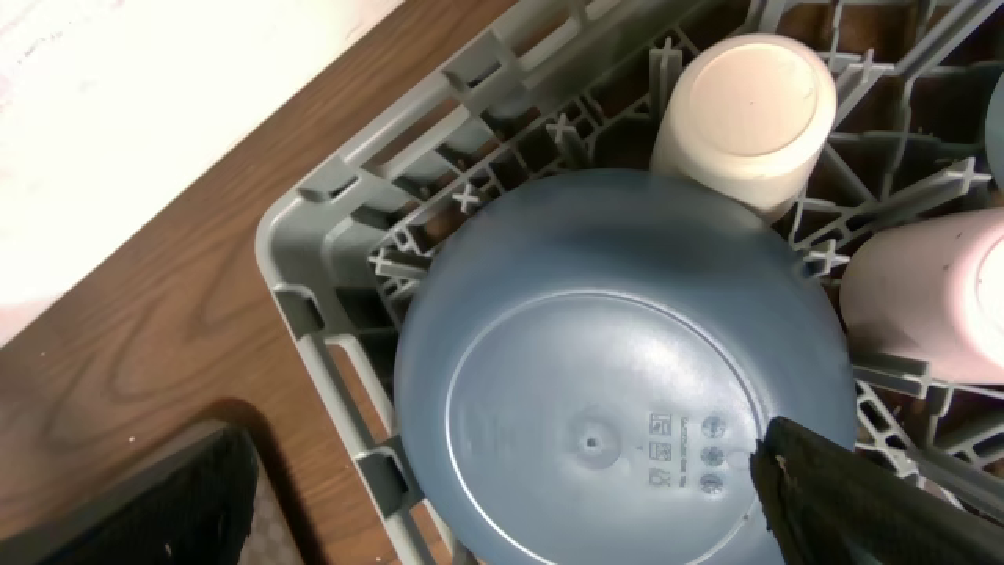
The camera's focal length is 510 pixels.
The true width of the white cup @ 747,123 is 5.5 centimetres.
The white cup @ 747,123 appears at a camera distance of 18.3 centimetres.
